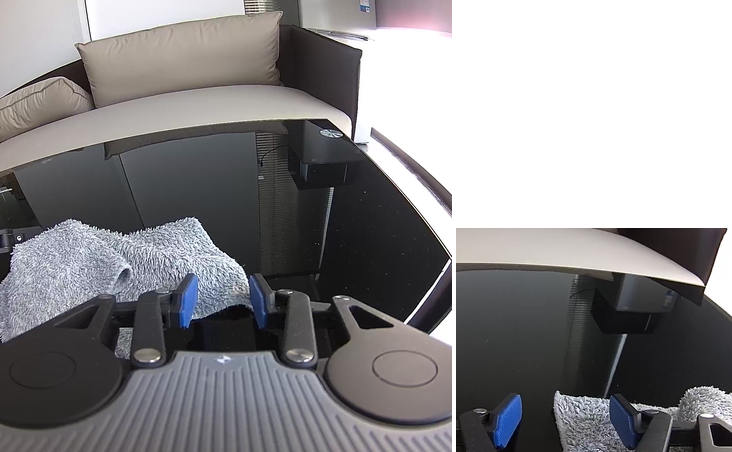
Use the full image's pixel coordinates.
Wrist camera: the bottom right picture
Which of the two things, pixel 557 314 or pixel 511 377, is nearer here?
pixel 511 377

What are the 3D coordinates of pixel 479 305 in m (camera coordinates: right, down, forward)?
(-0.132, -0.040, 0.274)

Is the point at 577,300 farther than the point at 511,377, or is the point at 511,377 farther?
the point at 577,300

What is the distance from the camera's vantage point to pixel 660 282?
18.47 inches

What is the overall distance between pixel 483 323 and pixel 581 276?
20.3 cm

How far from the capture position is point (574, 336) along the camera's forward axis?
26.0 cm

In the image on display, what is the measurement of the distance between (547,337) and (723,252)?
4.912 ft

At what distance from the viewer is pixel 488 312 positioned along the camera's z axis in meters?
0.27

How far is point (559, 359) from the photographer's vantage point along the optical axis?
0.738ft

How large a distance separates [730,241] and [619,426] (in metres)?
1.55

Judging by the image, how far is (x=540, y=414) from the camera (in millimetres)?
171

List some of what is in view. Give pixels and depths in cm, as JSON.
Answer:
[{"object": "sofa", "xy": [517, 238], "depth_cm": 68.6}, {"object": "towel", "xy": [585, 428], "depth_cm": 16.4}]

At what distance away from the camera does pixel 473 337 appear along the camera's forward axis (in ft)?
0.73

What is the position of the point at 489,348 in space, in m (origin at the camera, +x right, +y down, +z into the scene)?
(-0.094, 0.008, 0.216)

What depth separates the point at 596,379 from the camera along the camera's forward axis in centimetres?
21.5

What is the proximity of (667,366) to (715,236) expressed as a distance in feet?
2.25

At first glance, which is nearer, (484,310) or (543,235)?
(484,310)

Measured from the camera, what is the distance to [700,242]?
79.1 cm
